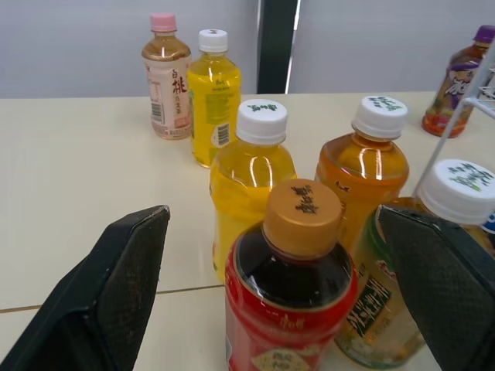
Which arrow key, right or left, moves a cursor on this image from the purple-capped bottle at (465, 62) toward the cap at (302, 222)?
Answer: left
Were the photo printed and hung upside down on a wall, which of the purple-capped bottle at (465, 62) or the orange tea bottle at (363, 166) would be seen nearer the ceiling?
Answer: the orange tea bottle
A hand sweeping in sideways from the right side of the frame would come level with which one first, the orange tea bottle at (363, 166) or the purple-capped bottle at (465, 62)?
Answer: the purple-capped bottle
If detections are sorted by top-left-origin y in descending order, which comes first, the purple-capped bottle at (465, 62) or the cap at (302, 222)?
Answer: the cap
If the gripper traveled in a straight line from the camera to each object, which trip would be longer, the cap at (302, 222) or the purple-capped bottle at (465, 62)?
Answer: the purple-capped bottle
